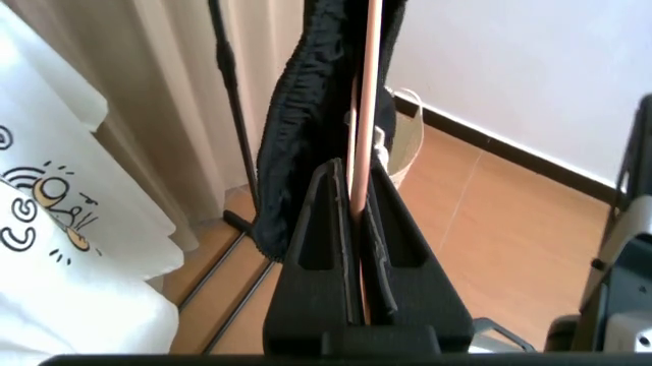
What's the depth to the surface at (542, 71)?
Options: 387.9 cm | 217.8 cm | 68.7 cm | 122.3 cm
122.3 cm
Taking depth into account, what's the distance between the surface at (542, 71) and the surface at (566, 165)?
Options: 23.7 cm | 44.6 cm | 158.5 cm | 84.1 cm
44.6 cm
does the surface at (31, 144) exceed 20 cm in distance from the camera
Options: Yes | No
Yes
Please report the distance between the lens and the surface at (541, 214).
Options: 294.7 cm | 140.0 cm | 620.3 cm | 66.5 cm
140.0 cm
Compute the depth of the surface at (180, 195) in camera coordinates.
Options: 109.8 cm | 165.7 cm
109.8 cm
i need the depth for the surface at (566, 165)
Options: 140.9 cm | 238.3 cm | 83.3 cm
140.9 cm
